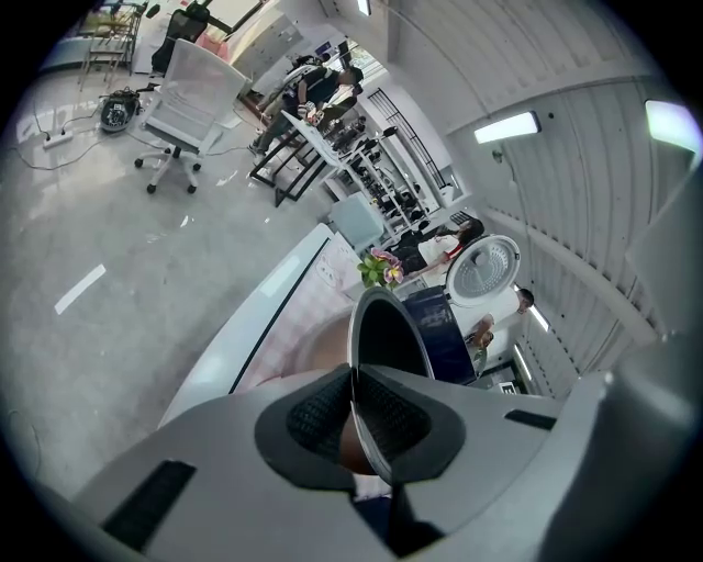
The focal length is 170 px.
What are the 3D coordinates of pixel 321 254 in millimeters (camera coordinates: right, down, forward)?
(-74, -79, 425)

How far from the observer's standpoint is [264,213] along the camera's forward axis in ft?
4.644

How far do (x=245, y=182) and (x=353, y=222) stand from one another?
1.363 m

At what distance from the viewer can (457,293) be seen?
49.8cm

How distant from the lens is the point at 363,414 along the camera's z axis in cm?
9.6

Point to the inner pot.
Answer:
(386, 329)

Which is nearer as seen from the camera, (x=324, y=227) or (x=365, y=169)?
(x=324, y=227)

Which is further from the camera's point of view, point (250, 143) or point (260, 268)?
point (250, 143)

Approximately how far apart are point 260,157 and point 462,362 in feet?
8.712

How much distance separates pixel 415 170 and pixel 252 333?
402.1cm

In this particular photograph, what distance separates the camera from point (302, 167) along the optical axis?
264.7 centimetres

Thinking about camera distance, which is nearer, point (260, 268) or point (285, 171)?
point (260, 268)

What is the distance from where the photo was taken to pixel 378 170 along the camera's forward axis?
2.883m

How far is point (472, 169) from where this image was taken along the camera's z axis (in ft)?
8.605

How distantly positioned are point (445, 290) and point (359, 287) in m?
0.279

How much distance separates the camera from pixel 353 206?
2034 mm

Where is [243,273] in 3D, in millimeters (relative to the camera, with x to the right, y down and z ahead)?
(-724, -73, 1021)

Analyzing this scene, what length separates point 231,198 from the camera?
1.147 m
